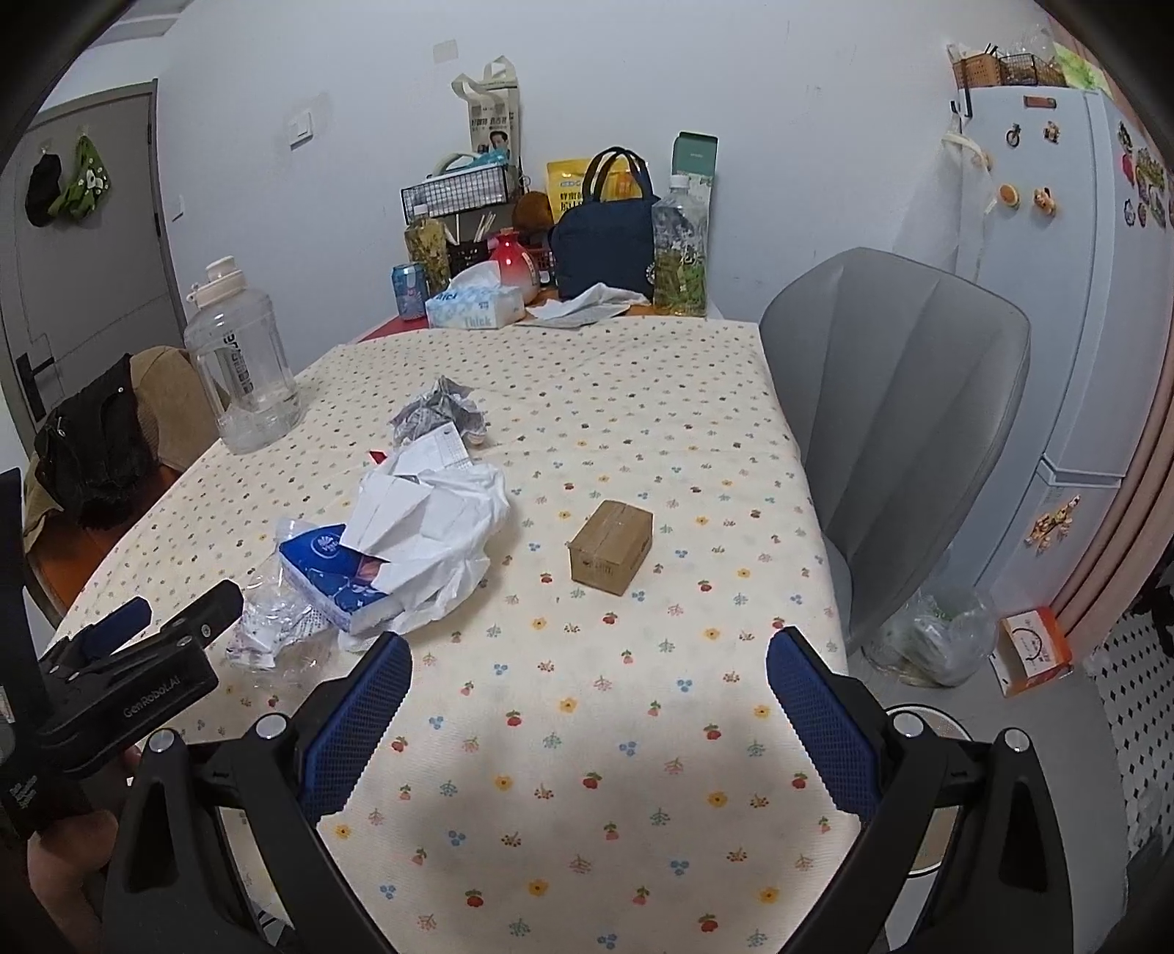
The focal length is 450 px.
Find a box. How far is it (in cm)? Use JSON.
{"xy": [610, 547], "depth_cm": 23.5}
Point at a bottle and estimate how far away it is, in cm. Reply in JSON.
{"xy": [279, 624], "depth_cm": 20.8}
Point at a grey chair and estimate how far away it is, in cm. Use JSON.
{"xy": [902, 410], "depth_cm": 51.0}
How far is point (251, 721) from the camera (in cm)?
17.6
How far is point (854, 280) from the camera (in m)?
0.564
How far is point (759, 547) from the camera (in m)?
0.263
